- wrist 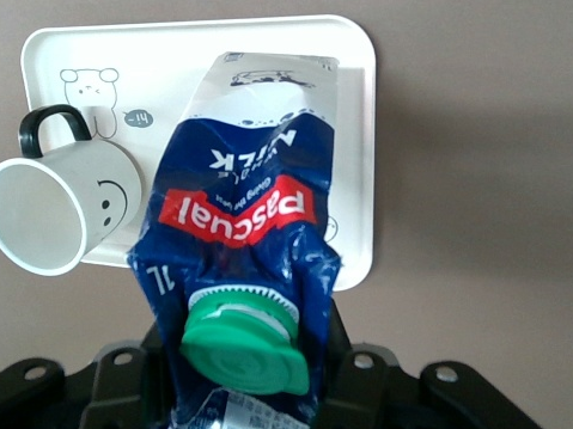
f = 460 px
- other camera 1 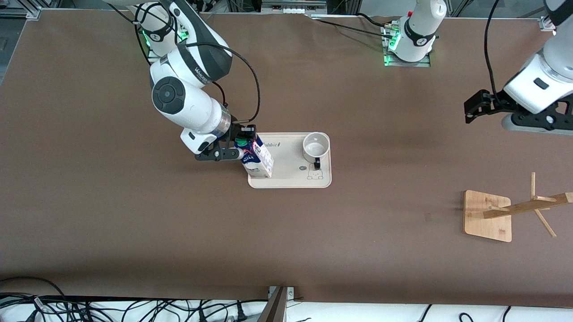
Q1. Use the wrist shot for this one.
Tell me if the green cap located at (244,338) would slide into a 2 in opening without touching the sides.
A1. yes

